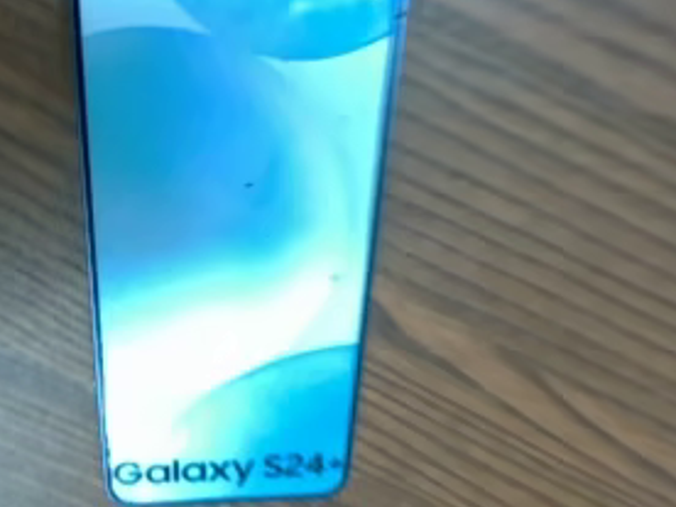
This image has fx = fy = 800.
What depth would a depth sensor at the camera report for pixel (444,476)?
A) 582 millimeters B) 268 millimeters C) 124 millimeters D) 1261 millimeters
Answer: B) 268 millimeters
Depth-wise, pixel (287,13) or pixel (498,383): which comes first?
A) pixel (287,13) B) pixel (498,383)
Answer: A) pixel (287,13)
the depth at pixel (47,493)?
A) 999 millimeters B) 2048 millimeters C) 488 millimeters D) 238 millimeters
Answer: D) 238 millimeters
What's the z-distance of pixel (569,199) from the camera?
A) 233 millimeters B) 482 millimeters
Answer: A) 233 millimeters
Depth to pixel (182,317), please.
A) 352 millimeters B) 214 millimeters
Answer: B) 214 millimeters
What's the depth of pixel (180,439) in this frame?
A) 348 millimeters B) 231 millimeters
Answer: B) 231 millimeters
